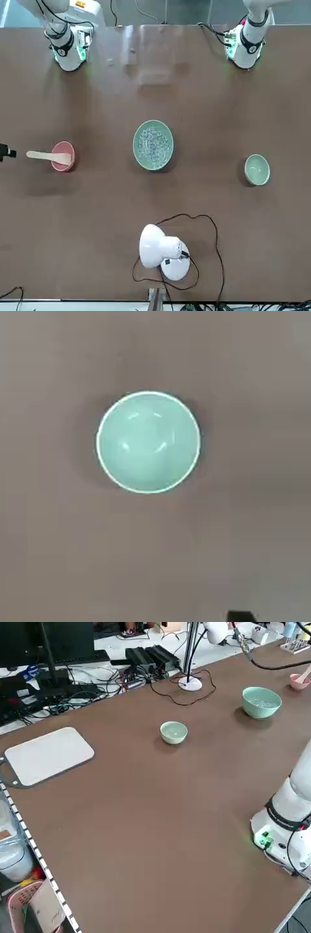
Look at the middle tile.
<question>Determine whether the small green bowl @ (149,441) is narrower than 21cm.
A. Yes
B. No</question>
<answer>A.</answer>
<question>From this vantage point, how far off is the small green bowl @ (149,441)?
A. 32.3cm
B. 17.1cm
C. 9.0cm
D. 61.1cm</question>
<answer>D.</answer>
